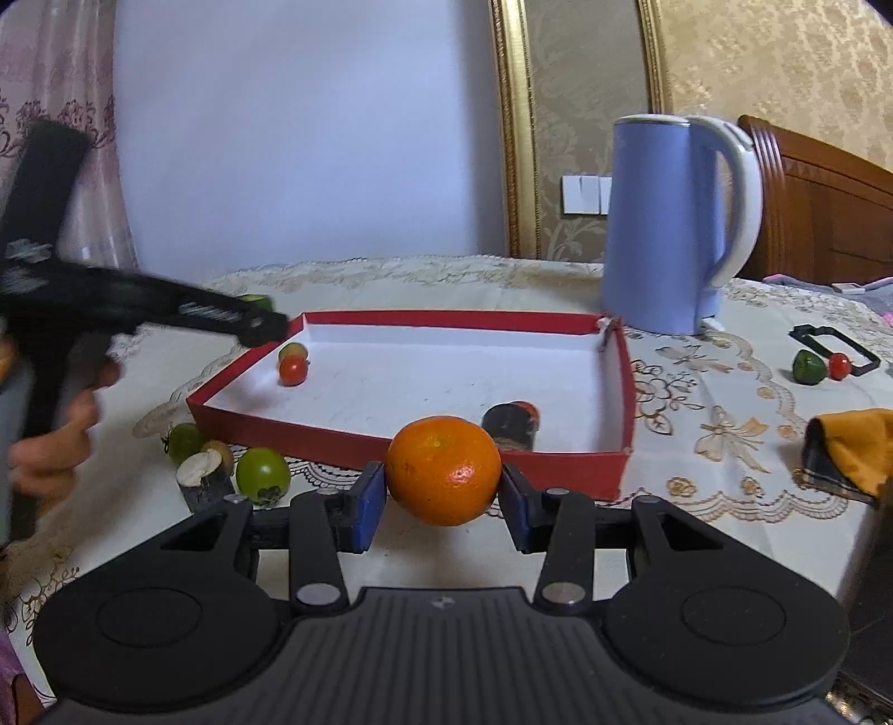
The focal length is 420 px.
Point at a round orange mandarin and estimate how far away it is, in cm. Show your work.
Location: (444, 470)
Endpoints: (385, 471), (501, 471)
Span in the image = 501 - 385 = 116 px
Actual span ≈ 3.7 cm
Depth = focal length × actual span / span in the image = 420 × 3.7 / 116 = 13.4 cm
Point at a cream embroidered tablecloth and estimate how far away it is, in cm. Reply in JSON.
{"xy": [697, 402], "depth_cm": 27.7}
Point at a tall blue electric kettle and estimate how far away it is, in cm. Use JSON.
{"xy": [667, 229], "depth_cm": 35.2}
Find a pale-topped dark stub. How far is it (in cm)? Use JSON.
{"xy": [204, 483], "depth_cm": 20.9}
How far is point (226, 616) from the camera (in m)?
0.047
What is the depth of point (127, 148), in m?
0.937
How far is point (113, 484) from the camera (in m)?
0.240
